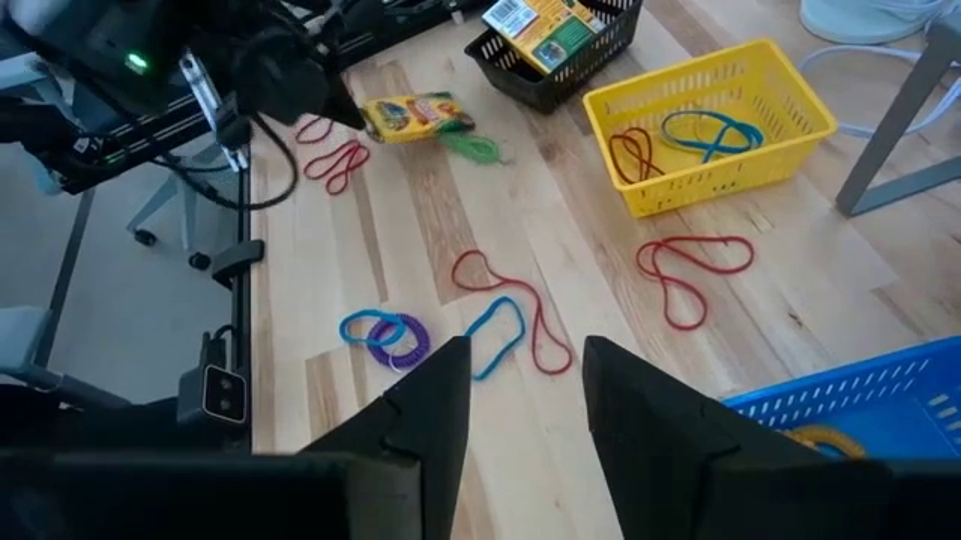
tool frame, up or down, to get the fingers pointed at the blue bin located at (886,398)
down
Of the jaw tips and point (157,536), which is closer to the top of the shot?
the jaw tips
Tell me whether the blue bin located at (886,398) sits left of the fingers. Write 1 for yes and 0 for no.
0
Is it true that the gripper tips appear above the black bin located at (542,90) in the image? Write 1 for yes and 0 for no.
0
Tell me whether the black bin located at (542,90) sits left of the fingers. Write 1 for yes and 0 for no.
0
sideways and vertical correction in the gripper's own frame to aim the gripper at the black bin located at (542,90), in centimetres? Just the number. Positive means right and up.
[4.7, 5.5]
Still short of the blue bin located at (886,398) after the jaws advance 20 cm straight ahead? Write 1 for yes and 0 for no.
0
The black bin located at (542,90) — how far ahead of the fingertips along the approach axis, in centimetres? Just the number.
39.4
